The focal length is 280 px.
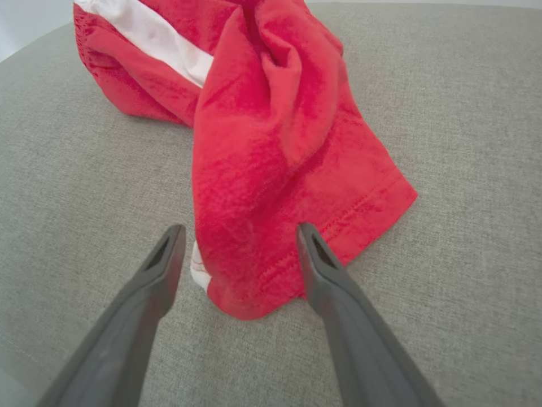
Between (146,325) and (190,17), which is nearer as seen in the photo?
(146,325)

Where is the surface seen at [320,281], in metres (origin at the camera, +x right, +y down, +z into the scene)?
(0.015, 0.024, 0.084)

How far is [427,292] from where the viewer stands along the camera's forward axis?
125 millimetres

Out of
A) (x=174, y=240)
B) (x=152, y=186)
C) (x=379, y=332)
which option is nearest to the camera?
(x=379, y=332)

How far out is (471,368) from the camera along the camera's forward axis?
10.7 centimetres

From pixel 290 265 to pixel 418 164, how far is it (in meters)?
0.096

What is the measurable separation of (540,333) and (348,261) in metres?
0.081

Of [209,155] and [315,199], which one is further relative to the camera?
[315,199]

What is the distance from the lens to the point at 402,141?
0.173 metres

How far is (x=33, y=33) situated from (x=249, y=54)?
1025 millimetres

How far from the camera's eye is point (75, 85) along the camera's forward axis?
0.267 metres

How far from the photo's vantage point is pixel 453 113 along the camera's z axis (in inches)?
7.21

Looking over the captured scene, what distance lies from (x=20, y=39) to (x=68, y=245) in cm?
105.4

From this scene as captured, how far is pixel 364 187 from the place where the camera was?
14.1 cm

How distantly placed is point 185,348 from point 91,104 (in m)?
0.231

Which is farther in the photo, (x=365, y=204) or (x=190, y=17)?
(x=190, y=17)

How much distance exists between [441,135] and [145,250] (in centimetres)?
18.8

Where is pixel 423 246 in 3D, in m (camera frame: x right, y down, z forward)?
(0.073, 0.021, 0.137)

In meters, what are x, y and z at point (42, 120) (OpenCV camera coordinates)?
(-0.210, -0.077, 0.240)

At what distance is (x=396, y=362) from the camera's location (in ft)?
0.194

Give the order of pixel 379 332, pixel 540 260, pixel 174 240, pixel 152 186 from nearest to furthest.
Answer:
1. pixel 379 332
2. pixel 174 240
3. pixel 540 260
4. pixel 152 186

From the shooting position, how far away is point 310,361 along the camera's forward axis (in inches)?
4.50

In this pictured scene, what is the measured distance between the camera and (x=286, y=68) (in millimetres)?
137
